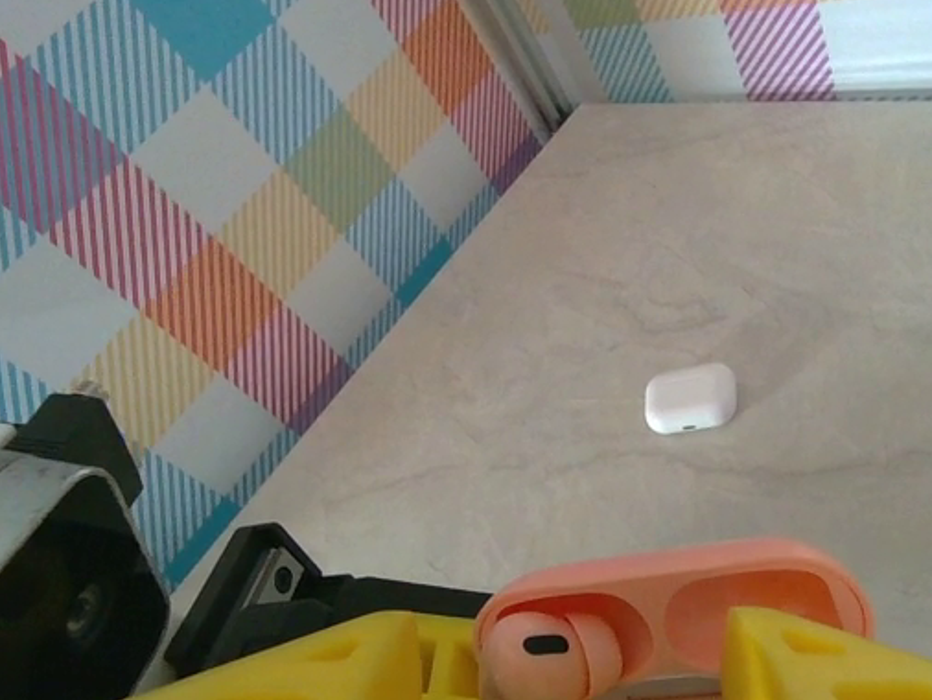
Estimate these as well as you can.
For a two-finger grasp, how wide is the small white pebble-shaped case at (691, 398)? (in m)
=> 0.040 m
